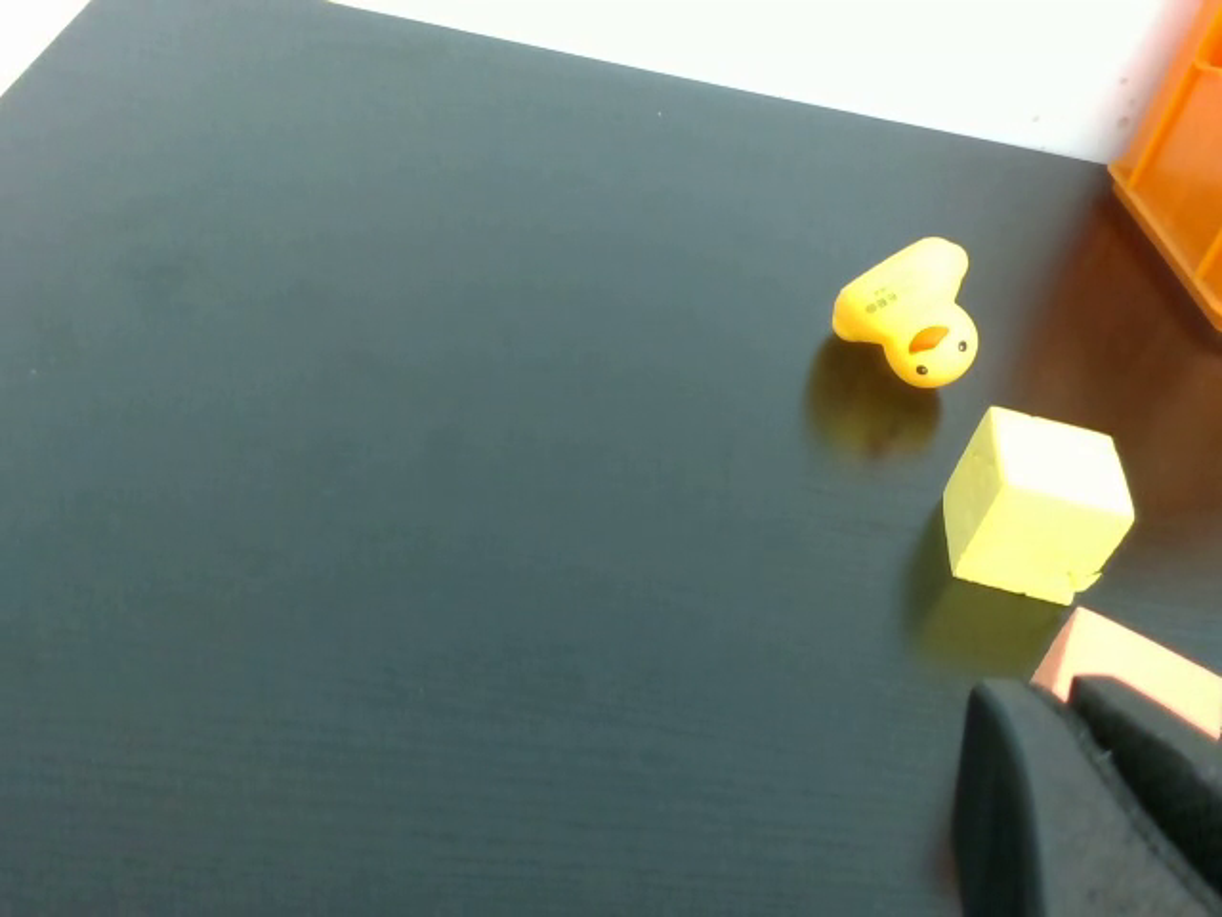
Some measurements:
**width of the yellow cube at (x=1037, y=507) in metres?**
roughly 0.053 m

